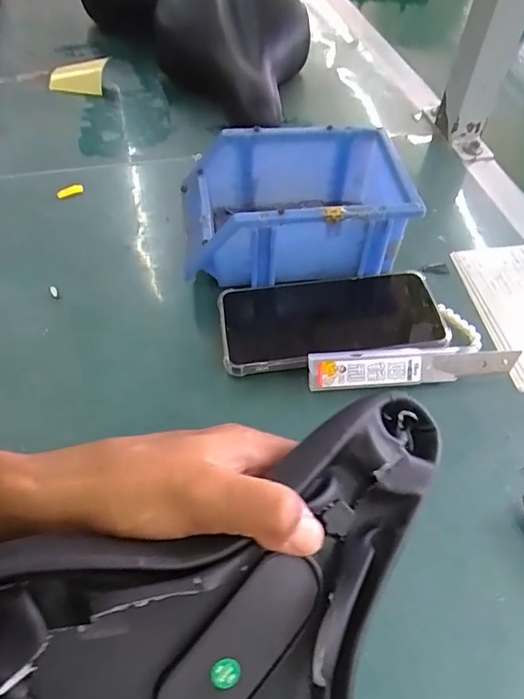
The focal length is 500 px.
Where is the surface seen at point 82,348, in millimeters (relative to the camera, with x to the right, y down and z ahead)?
(-145, -1, 410)

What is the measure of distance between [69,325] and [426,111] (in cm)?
49.1

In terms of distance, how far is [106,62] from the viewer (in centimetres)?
63.6

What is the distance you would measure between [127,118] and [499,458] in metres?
0.536

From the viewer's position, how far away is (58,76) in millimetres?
638

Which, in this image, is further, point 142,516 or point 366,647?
point 366,647

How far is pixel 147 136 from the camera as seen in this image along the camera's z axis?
0.579 metres

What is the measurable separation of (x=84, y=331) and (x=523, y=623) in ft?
1.189

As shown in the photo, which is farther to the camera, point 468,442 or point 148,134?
point 148,134

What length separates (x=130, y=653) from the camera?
0.181 m

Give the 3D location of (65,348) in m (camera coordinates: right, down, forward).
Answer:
(-0.159, -0.001, 0.411)

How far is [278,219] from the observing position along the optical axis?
1.171ft

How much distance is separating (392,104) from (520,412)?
434 mm

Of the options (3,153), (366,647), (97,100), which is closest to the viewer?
(366,647)

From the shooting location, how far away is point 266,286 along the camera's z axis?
40.5cm

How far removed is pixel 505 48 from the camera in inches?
19.60

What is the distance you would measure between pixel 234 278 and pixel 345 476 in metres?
0.233

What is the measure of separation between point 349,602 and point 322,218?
0.257 m

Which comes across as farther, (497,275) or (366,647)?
(497,275)

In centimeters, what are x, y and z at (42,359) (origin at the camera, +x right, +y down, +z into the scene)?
(-17.4, 0.8, 40.5)

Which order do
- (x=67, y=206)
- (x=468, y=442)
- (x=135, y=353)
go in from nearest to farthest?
(x=468, y=442) → (x=135, y=353) → (x=67, y=206)

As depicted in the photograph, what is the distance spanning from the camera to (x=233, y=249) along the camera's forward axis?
0.378 m

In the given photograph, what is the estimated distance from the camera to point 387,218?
0.368m
